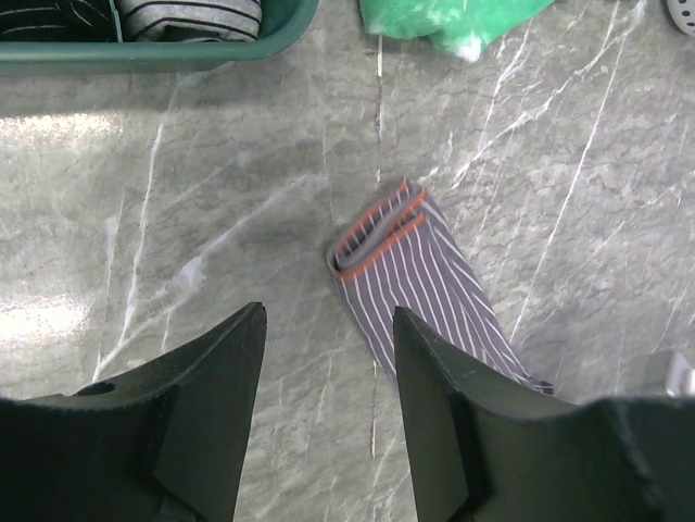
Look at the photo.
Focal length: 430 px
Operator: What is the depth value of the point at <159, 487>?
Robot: 2.7in
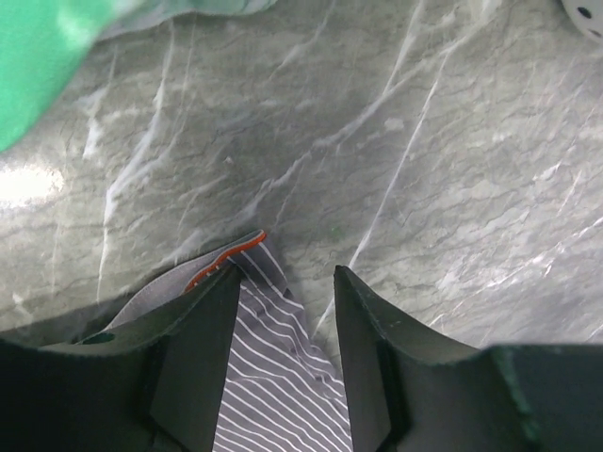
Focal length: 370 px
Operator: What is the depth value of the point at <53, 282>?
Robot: 5.2in
